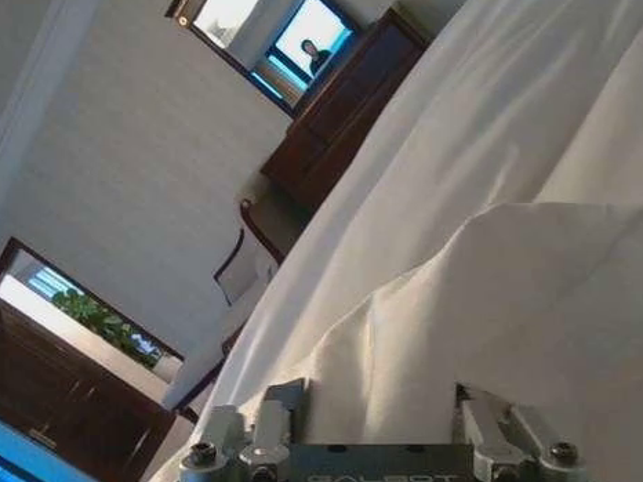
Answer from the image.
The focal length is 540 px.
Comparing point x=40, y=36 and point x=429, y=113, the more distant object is point x=40, y=36.
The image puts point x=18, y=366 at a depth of 14.9 feet.
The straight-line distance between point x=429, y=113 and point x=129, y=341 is 18.7 feet.
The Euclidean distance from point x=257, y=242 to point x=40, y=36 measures 6.3 feet.
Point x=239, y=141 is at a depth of 12.0 feet.
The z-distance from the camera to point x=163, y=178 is 12.7 feet.
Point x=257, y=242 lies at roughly 10.5 feet from the camera.
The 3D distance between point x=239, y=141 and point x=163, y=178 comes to 2.2 feet.
